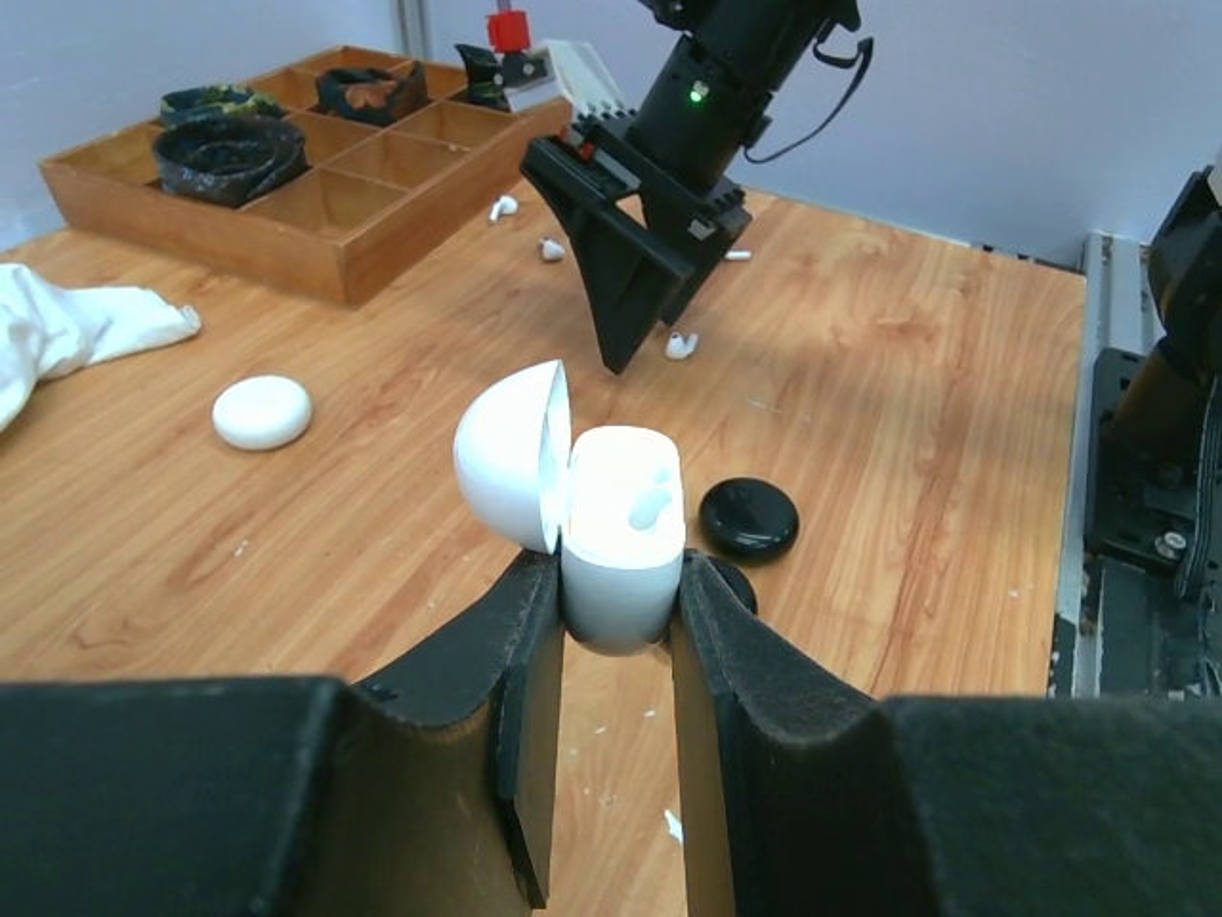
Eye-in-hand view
[request] Looking at the round white puck near (260, 411), how wide is it? I need it in inches. Number only.
[reply] 1.9
[request] Guess how far the wooden tray near (384, 195) is from the lens. I need it in inches. Number only.
[reply] 21.0
[request] Which sits closer to the camera, the glossy white oval charging case near (600, 497) or the round white puck near (260, 411), in this frame?
[reply] glossy white oval charging case
